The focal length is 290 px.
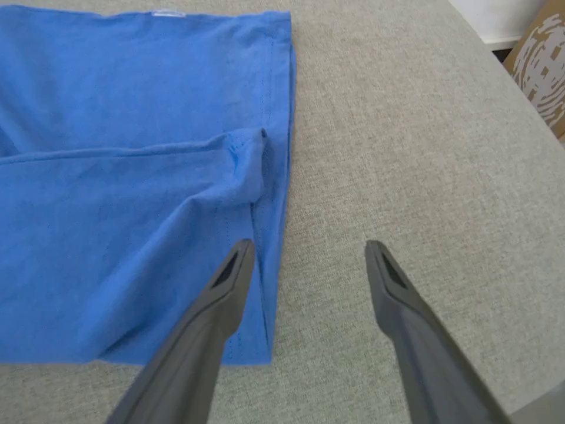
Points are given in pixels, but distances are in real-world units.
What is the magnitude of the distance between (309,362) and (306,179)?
0.098m

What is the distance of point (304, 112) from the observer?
0.618 ft

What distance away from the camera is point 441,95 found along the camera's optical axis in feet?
0.665

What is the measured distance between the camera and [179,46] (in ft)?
0.682

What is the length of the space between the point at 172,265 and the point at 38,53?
18.6cm

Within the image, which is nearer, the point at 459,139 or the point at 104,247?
the point at 104,247

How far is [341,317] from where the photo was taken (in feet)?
0.490

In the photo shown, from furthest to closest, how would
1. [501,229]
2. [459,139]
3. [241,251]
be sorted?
[459,139] > [501,229] > [241,251]

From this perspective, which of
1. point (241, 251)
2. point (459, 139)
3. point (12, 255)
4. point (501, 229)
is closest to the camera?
point (241, 251)

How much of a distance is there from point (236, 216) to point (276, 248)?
0.086 ft

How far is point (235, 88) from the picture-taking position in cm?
19.2

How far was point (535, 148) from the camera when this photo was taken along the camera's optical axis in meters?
0.192

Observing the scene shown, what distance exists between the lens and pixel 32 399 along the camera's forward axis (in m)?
0.138

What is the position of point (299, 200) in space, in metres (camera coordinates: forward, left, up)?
(0.166, -0.010, 0.007)

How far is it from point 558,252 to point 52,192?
11.58 inches

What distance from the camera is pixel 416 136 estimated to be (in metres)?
0.186

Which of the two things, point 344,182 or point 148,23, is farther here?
point 148,23

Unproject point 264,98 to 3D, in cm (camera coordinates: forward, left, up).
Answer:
(18.8, 1.1, 7.3)

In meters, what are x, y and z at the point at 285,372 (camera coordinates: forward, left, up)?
(0.143, -0.001, -0.079)

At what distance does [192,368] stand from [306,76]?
0.624 ft

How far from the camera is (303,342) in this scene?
0.481 ft

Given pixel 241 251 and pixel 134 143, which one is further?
pixel 134 143

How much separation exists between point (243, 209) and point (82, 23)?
197mm
